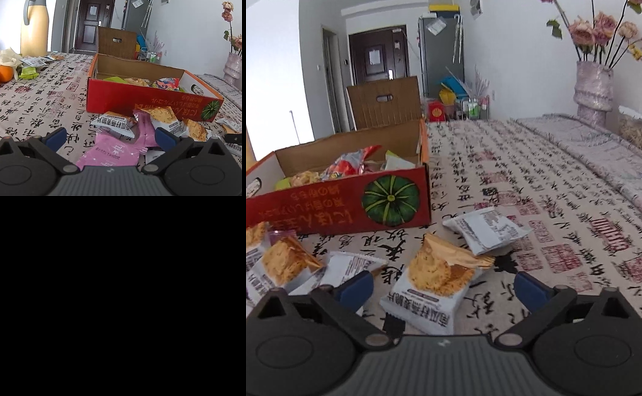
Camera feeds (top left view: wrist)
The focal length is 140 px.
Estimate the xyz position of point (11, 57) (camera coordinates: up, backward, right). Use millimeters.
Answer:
(121, -305, -327)

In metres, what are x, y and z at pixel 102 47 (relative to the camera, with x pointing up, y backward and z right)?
(0.449, -1.154, -0.162)

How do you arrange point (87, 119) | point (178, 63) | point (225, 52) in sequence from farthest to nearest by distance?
point (178, 63), point (225, 52), point (87, 119)

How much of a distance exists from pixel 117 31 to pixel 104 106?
1.136m

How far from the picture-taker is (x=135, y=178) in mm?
53

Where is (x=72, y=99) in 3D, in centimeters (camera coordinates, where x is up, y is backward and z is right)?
(-0.3, -28.7, -10.6)

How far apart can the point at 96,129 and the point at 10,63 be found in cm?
30.4

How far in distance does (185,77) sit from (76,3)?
174.27 inches

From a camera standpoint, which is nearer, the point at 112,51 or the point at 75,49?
the point at 112,51

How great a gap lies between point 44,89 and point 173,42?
6.172 ft

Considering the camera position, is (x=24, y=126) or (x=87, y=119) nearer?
(x=24, y=126)

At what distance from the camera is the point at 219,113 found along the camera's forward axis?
0.368 meters

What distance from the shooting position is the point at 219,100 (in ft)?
0.909

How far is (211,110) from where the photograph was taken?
288mm

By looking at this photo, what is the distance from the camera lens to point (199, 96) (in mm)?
262

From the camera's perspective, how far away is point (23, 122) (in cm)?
19.0

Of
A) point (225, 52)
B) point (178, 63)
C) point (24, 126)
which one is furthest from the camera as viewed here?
point (178, 63)

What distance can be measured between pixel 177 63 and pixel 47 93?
5.558 ft

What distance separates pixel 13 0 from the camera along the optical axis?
167.0cm

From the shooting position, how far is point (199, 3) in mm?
1103

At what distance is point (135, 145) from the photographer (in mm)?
186

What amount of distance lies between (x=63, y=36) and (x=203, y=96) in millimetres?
3657

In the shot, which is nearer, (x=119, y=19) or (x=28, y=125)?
(x=28, y=125)
